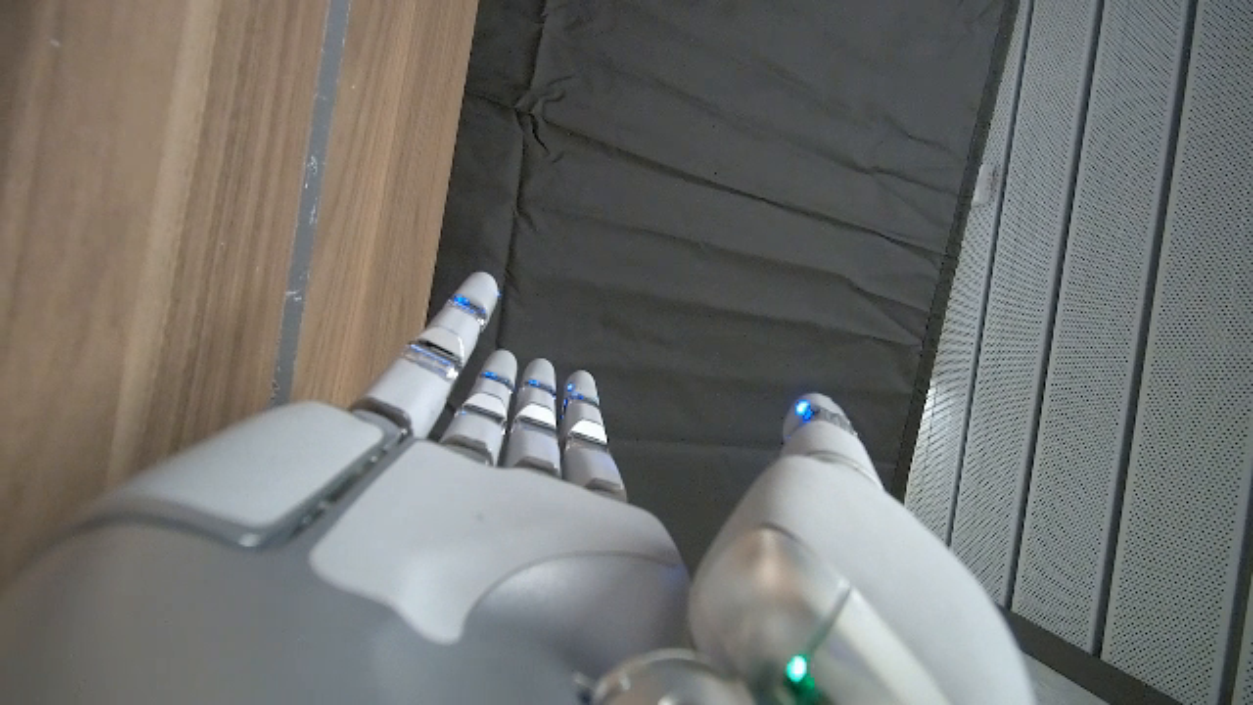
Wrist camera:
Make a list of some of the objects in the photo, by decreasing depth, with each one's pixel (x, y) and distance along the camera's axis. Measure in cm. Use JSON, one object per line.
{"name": "white perforated metal panel", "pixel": [932, 484], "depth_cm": 151.8}
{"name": "white perforated metal panel", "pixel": [1020, 296], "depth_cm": 132.9}
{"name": "white perforated metal panel", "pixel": [1062, 580], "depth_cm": 113.4}
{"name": "black fabric sheet", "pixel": [721, 214], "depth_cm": 67.8}
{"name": "wooden panel", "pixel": [404, 67], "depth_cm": 31.3}

